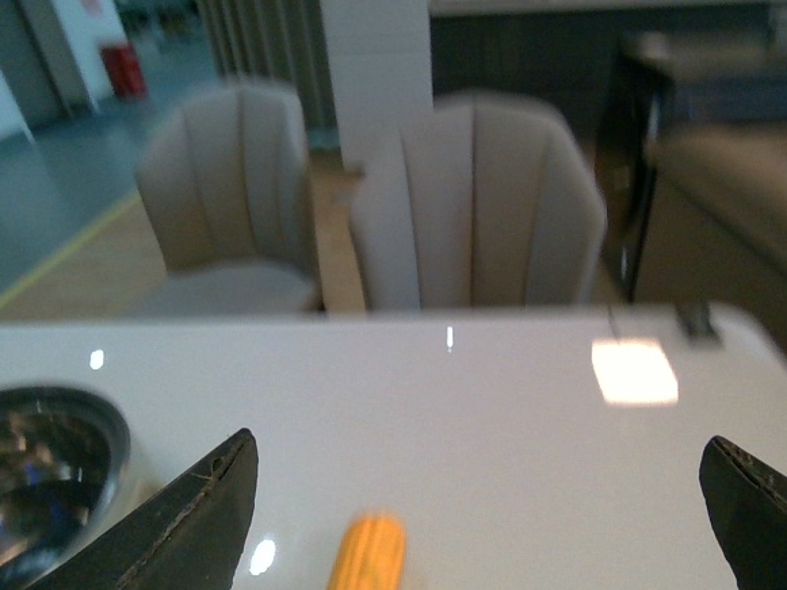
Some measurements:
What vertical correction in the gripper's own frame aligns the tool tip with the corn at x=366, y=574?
Move 24.7cm down.
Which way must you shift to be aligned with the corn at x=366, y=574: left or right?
That's left.
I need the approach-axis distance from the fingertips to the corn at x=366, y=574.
The corn at x=366, y=574: 15.1cm.
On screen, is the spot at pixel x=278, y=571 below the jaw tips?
Yes.
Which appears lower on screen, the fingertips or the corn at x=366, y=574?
The corn at x=366, y=574 is lower in the shot.
